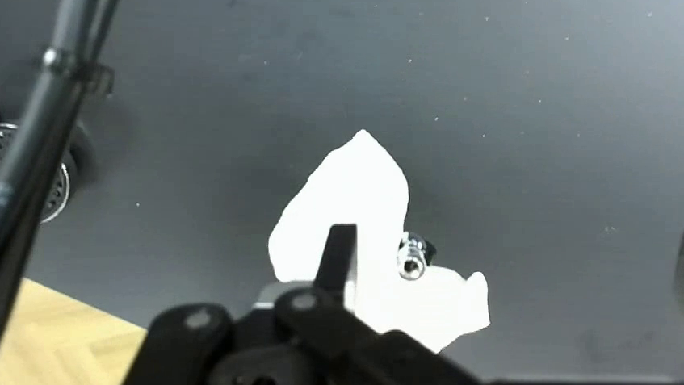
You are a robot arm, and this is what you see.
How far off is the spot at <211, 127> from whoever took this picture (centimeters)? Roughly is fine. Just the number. 53
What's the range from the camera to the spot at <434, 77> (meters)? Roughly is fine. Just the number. 0.50
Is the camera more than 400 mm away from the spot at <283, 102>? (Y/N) Y
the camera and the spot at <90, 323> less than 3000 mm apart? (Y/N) Y
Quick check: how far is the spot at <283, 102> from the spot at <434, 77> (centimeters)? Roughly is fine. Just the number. 13
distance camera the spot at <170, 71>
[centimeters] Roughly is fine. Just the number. 51
